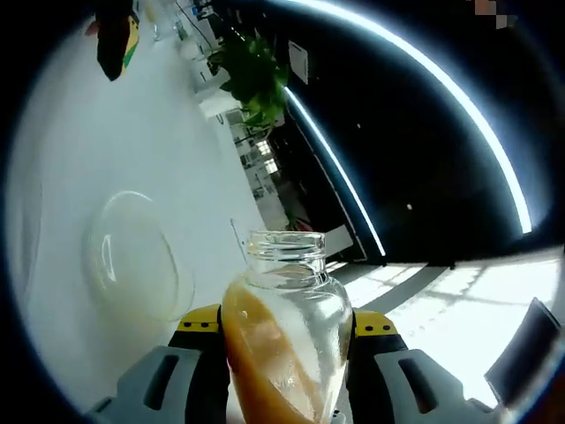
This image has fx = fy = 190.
Depth of the point at column 184, row 244 from the viewer in centimeters? Just the number.
Answer: 18.4
Say which is nearer to the lens: the point at column 242, row 259 or the open dish seen at column 137, row 256.
Answer: open dish seen at column 137, row 256
what's the real distance the open dish seen at column 137, row 256 to the point at column 437, row 320
Measure in centimeters. Just the number.
Answer: 190.1
In this picture, how far from the camera is the point at column 437, row 320 in centimeters? Just the number.
Answer: 107.4
camera to the point at column 267, row 299 distance pls
Measure in centimeters. Just the number.
Answer: 7.7
Of the point at column 361, row 199 and the point at column 428, row 304, which sits deeper in the scene?
Answer: point at column 361, row 199
Depth reading at the point at column 333, row 151 in centimeters? Just the number.
Answer: 400.8
